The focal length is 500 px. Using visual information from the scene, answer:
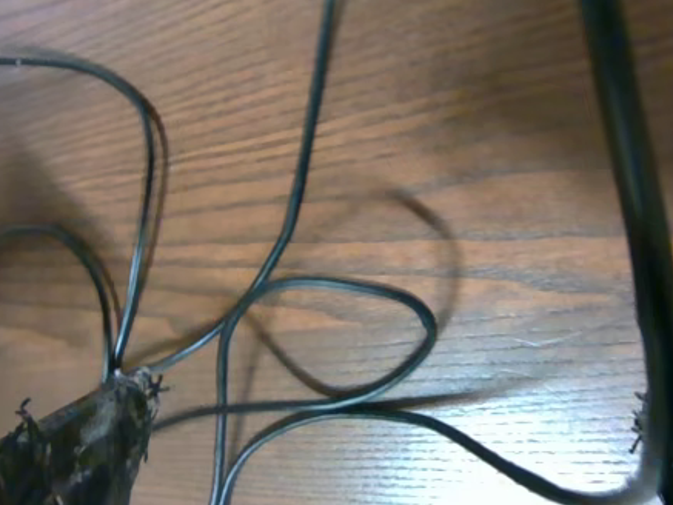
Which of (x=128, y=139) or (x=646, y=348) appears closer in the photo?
(x=646, y=348)

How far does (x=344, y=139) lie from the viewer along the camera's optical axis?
0.216 meters

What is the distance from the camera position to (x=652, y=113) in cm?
16.2

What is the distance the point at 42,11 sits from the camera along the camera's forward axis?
30.5 centimetres

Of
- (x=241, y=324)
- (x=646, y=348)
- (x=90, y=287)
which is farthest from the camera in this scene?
(x=90, y=287)

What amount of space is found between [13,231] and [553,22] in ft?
1.052

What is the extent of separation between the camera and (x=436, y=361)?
199mm

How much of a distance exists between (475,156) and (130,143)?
184mm

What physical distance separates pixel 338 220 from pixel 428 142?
51 mm

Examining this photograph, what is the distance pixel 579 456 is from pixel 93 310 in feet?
0.836

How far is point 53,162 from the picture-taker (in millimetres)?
303

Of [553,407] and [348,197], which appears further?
[348,197]

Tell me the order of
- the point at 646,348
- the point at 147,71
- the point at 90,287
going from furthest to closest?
1. the point at 90,287
2. the point at 147,71
3. the point at 646,348

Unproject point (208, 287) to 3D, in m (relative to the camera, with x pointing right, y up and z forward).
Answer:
(-0.062, -0.017, 0.252)

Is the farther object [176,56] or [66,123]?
[66,123]

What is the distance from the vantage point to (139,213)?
0.273 metres

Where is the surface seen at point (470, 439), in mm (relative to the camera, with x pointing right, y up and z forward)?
(53, -74, 194)

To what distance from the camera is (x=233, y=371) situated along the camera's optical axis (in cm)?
24.6

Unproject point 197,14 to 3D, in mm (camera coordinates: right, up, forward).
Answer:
(-68, 118, 251)

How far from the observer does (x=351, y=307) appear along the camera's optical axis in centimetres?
21.6

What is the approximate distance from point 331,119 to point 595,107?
106 mm

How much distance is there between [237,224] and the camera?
0.243 metres

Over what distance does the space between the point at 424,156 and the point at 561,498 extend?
0.140 meters
